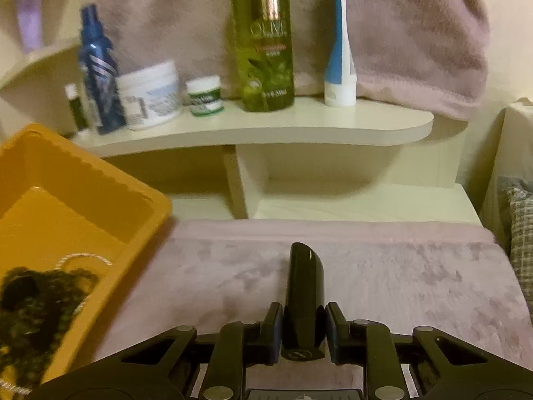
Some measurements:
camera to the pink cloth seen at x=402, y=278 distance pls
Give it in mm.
Approximately 209 mm.
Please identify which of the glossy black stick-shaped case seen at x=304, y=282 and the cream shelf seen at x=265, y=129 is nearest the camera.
The closer one is the glossy black stick-shaped case.
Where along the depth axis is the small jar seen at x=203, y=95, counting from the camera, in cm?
Looks like 22.4 cm.
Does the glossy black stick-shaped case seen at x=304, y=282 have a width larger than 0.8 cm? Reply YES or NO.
YES.
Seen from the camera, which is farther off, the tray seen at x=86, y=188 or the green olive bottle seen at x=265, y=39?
The tray, I'd say.
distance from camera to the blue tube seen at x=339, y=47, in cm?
Roughly 19.1 cm from the viewpoint.
